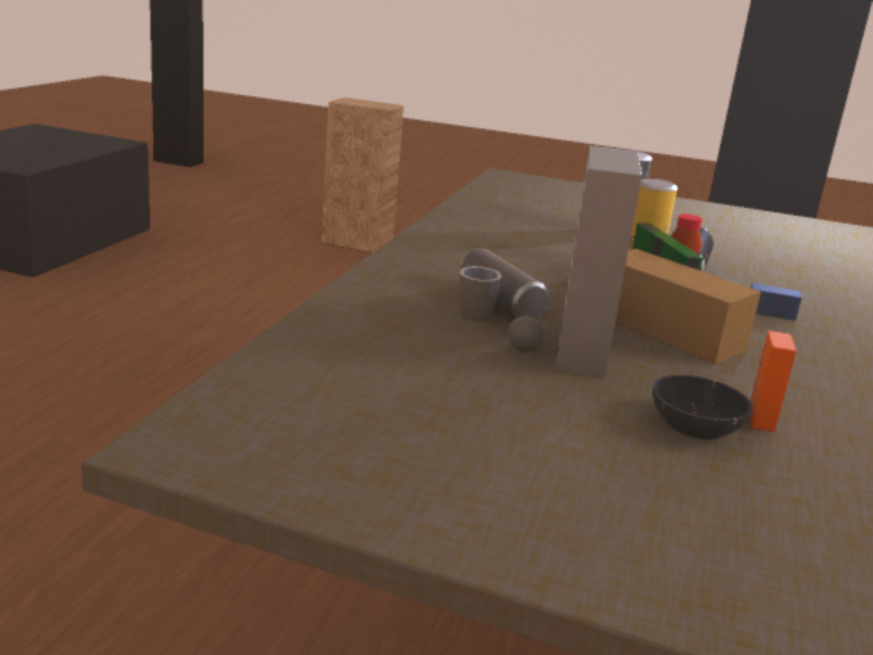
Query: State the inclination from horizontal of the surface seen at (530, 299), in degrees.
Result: 90 degrees.
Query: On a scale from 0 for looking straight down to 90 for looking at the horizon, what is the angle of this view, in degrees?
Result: 67 degrees.
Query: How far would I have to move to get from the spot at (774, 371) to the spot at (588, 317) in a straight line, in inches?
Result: 7 inches.
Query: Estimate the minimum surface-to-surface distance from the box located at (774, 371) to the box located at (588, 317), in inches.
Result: 6 inches.
